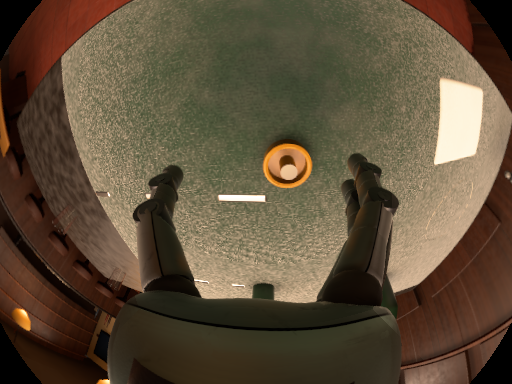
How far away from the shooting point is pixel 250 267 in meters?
0.42

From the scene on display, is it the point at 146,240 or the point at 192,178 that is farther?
the point at 192,178

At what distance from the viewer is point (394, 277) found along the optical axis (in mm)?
479

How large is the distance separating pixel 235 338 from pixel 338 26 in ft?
0.92

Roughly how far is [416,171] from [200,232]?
1.516 feet

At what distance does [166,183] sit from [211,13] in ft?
0.72

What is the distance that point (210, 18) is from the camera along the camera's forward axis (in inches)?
5.26

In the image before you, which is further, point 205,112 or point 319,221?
point 319,221

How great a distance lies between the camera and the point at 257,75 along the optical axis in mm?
181

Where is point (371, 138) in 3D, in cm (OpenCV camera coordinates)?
(17.4, -8.1, 21.2)

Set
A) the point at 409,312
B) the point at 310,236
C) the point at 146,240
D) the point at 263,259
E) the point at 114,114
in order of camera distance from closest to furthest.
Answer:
the point at 146,240 < the point at 114,114 < the point at 310,236 < the point at 263,259 < the point at 409,312

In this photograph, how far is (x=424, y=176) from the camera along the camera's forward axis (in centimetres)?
23.3

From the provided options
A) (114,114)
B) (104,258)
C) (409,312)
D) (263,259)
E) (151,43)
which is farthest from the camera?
(409,312)

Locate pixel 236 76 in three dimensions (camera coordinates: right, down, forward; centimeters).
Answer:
(-2.4, -14.4, 18.2)

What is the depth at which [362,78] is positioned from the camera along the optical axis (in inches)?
6.50

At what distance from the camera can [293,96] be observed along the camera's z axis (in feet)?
0.63

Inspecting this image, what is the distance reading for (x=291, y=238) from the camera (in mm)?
342

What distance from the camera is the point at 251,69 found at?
0.579 ft

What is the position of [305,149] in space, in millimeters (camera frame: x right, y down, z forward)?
(66, -56, 219)

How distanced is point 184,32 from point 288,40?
135 millimetres

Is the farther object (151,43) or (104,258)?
(104,258)

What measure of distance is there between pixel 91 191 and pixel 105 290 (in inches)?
135.77

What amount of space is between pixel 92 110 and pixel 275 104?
0.34 m
